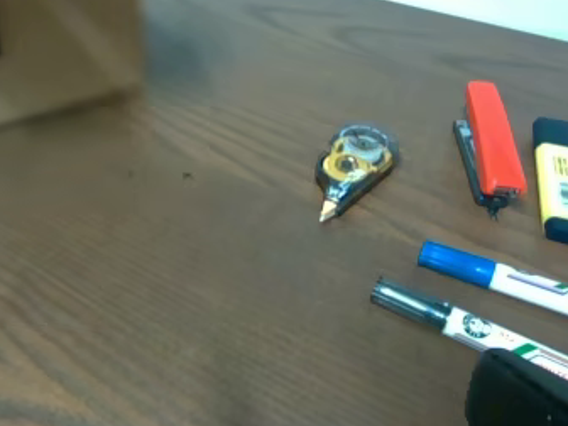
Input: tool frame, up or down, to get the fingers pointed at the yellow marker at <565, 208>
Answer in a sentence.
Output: For pointing at the yellow marker at <565, 208>, the required vertical shift in the end effector's frame is down.
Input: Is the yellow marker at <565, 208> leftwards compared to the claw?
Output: no
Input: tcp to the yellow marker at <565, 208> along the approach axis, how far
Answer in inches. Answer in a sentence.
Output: For the fingertips to be even with the yellow marker at <565, 208>, the arm must advance 8.8 inches.
